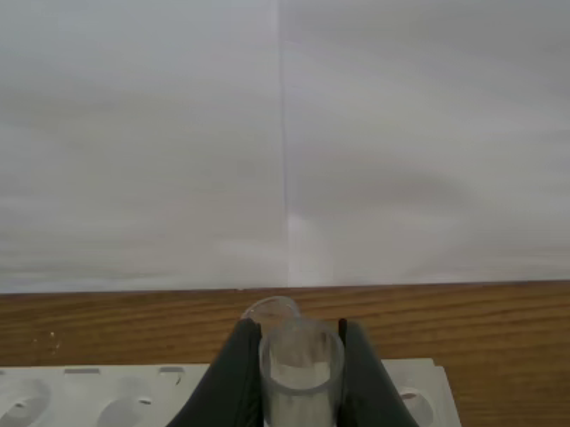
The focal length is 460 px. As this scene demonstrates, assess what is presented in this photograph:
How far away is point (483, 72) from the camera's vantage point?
0.790ft

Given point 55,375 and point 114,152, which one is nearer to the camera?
point 55,375

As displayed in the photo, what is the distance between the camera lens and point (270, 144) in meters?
0.267

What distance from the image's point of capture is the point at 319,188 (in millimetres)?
282

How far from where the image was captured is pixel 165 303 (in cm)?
31.4

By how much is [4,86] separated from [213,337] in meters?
0.184

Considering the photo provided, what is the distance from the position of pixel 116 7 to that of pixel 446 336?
10.16 inches

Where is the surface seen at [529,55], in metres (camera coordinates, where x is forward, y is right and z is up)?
(0.235, 0.128, 0.083)

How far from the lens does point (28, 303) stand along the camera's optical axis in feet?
1.057

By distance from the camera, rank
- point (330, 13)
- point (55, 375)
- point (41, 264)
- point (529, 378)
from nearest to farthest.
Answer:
point (55, 375)
point (330, 13)
point (529, 378)
point (41, 264)

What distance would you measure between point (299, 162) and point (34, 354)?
0.652 ft

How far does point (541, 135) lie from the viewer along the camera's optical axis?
25.9 cm

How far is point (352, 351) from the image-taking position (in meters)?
0.076

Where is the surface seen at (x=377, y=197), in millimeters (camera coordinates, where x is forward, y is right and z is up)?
(285, 57, 10)

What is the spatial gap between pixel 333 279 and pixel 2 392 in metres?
0.209

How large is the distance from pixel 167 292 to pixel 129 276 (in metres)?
0.028

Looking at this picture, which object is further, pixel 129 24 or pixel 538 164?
pixel 538 164

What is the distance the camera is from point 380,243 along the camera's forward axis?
0.302 meters

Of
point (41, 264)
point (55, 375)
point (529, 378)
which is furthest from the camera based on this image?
point (41, 264)

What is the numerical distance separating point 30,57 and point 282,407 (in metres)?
0.244

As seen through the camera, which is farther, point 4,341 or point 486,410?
point 4,341

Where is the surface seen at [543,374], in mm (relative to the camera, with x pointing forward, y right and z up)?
(252, 144, -89)

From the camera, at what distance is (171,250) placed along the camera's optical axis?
309 millimetres
